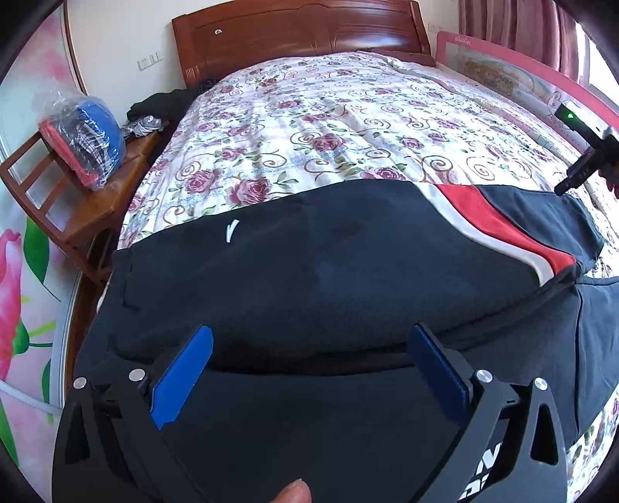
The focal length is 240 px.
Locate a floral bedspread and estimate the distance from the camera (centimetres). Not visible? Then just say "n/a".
348,127, 41.7 cm
